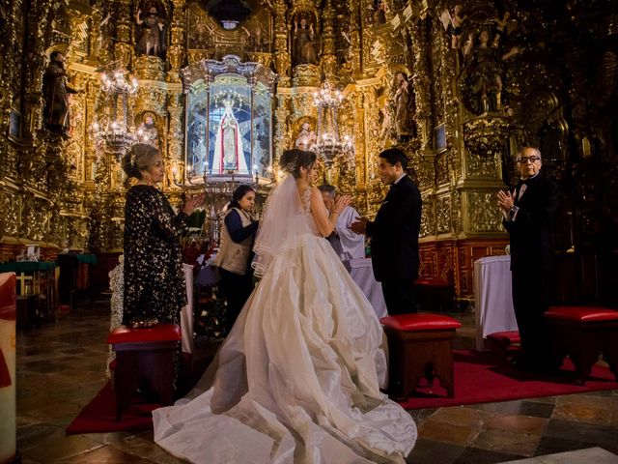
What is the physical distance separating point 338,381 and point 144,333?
1.26 metres

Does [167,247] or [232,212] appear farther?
[232,212]

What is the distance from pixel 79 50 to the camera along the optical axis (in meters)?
12.2

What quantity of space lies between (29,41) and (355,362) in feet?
29.7

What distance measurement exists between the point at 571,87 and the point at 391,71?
13.4 feet

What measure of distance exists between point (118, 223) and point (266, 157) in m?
4.49

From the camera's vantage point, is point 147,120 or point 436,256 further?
point 147,120

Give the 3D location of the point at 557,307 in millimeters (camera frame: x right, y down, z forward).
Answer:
(2142, 653, 4016)

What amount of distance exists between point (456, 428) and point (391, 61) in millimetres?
9686

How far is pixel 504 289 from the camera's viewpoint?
5.47m

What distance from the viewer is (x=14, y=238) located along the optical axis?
8.06m

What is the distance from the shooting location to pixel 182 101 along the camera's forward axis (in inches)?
527

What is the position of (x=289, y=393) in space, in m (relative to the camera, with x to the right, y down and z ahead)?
(-0.12, 0.94, 2.71)

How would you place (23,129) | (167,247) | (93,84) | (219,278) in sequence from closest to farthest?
(167,247), (219,278), (23,129), (93,84)

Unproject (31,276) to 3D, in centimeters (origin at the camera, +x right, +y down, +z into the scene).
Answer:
(-427, 69, 716)

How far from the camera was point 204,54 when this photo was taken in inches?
533

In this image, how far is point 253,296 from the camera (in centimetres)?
324

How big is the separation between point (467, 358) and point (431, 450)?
100 inches

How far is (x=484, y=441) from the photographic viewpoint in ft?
8.33

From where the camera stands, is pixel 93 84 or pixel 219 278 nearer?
pixel 219 278

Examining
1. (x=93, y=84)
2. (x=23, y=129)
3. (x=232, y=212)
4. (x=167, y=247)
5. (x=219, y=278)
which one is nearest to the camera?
(x=167, y=247)

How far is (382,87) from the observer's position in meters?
12.5

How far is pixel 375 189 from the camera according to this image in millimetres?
12484
